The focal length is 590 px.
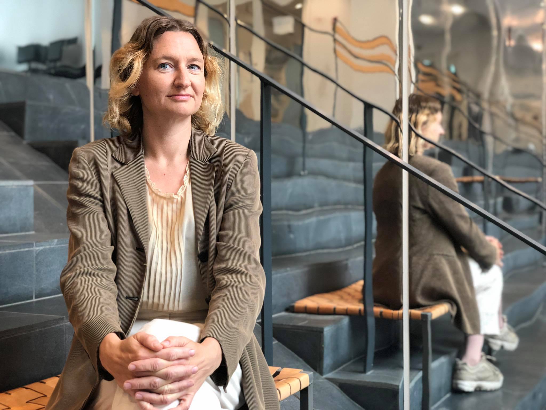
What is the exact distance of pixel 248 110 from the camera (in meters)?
2.63

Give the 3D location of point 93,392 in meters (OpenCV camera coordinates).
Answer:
(-0.37, 0.38, 1.21)

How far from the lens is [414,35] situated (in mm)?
2637

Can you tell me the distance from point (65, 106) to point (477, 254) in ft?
7.79

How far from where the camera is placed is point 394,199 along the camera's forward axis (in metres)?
2.24

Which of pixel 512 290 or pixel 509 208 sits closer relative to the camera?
pixel 512 290

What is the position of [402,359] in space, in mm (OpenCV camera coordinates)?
(476, 567, 2174)

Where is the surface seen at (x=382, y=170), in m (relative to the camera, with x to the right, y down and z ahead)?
(0.42, -0.13, 2.26)

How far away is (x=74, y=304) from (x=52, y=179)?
1824 mm

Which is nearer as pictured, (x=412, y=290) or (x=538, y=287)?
(x=412, y=290)

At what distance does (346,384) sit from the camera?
2.17 meters

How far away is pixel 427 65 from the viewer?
2879mm

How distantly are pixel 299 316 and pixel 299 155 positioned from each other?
2.40 feet

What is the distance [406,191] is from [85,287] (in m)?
1.37

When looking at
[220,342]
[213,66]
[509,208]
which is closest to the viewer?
[220,342]

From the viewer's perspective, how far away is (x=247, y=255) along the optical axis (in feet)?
4.30

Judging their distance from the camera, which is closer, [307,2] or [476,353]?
[476,353]

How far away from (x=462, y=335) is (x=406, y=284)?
29 centimetres

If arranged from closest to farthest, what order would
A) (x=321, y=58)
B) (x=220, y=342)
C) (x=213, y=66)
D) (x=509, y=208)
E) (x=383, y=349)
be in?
(x=220, y=342) → (x=213, y=66) → (x=383, y=349) → (x=321, y=58) → (x=509, y=208)

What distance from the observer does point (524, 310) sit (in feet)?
8.34

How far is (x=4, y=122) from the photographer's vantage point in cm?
331

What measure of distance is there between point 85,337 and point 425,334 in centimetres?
141

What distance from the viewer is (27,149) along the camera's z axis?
10.2ft
